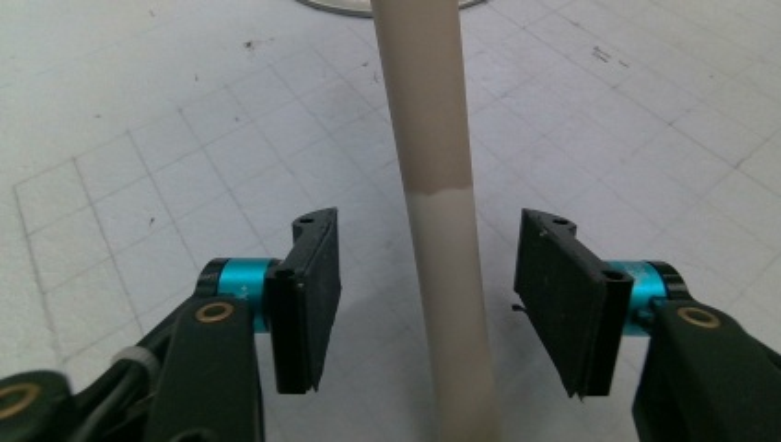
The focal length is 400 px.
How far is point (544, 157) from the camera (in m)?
0.136
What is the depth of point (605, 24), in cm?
17.1
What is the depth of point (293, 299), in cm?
6.7
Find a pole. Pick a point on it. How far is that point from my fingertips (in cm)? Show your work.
Where the fingertips would meet: at (424, 247), depth ≈ 11.4 cm
Pole: at (441, 216), depth ≈ 7.5 cm
Forward = object depth - fingertip depth = 7.5 - 11.4 = -3.9 cm
Right of the fingertips ≈ 0.0 cm
Down from the fingertips ≈ -0.8 cm
Total distance = sqrt(forward^2 + right^2 + down^2) = sqrt((-3.9)^2 + 0.0^2 + (-0.8)^2) = 4.0 cm
